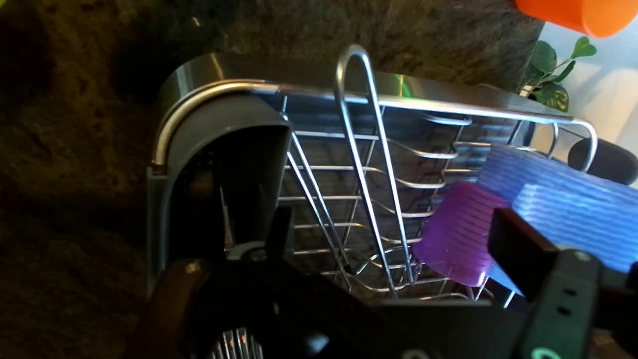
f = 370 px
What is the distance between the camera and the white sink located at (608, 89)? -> 31.6 inches
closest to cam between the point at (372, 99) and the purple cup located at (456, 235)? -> the point at (372, 99)
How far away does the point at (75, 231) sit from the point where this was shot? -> 12.3 inches
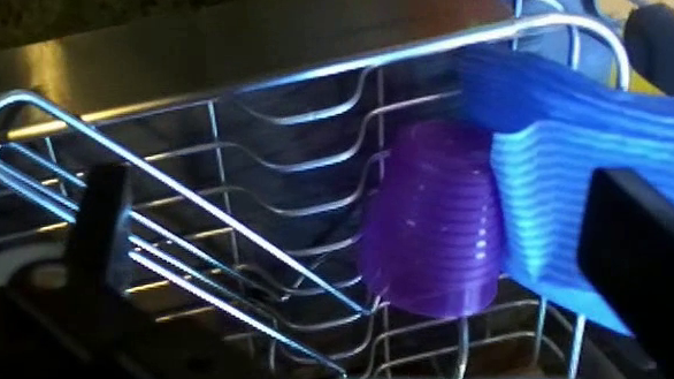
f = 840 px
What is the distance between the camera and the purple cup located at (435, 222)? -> 17.4 inches
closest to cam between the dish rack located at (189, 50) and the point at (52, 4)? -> the dish rack located at (189, 50)
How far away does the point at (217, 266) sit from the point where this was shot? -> 19.3 inches
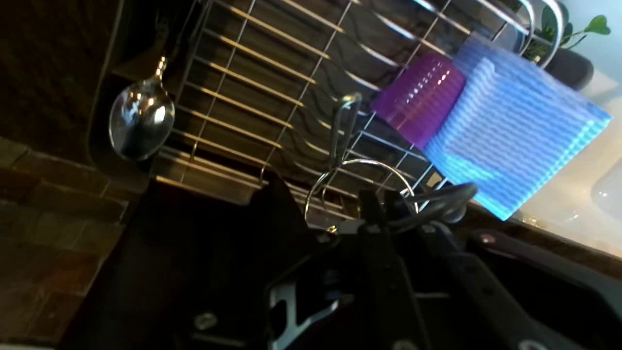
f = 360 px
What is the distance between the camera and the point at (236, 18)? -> 13.7 inches
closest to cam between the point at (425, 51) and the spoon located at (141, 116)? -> the spoon located at (141, 116)
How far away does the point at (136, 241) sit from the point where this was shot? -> 11.7 inches
